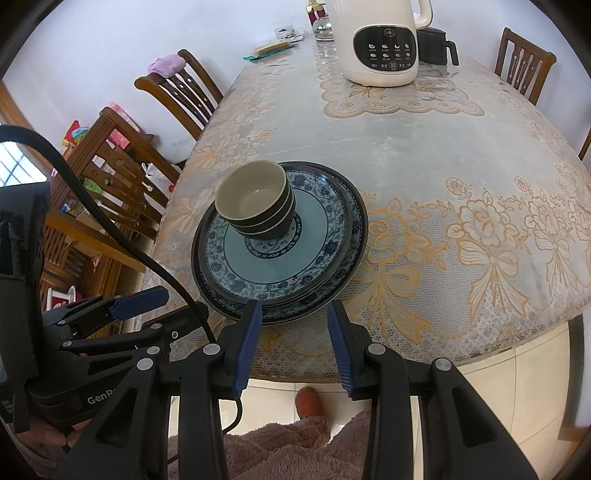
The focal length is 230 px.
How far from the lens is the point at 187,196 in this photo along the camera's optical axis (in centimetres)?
30.5

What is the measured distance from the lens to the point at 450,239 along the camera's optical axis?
173 millimetres

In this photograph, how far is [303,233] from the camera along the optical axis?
0.651ft

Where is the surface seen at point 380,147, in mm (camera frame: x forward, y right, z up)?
(247, 104, 124)

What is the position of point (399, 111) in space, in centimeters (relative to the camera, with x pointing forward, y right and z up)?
(27.6, 15.9, 21.0)

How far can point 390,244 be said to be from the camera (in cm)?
18.9

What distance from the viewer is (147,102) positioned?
41.65 inches

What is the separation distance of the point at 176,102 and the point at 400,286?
955 millimetres

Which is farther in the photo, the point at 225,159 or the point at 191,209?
the point at 225,159

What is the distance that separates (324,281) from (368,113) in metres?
0.27

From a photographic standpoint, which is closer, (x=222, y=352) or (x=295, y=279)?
(x=222, y=352)

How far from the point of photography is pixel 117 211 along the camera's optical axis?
46.9 cm

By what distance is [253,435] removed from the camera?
0.34m

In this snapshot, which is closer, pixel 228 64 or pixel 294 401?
pixel 294 401

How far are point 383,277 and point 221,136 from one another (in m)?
0.36

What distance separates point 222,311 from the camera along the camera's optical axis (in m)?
0.18

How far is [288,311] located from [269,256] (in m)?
0.05

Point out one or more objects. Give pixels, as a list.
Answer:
- cream electric kettle [381, 41]
